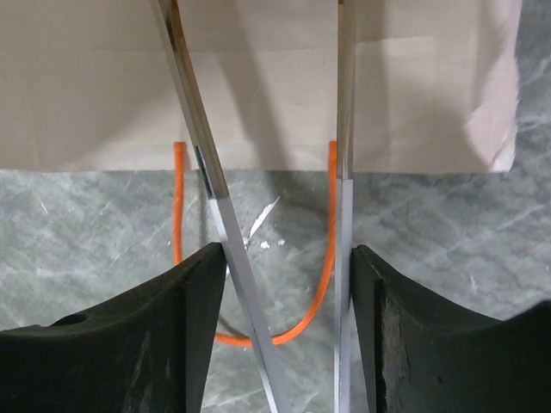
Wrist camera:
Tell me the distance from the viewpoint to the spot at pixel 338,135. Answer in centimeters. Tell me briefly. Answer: From the lens, the spot at pixel 338,135 is about 16.6 cm away.
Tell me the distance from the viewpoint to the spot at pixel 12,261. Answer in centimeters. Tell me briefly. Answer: From the lens, the spot at pixel 12,261 is about 23.0 cm away.
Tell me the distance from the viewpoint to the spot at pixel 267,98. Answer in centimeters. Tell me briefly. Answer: From the lens, the spot at pixel 267,98 is about 17.3 cm away.
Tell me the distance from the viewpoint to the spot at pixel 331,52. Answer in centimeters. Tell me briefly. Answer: From the lens, the spot at pixel 331,52 is about 16.2 cm away.
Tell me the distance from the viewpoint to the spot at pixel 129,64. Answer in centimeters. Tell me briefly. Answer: From the lens, the spot at pixel 129,64 is about 18.6 cm away.
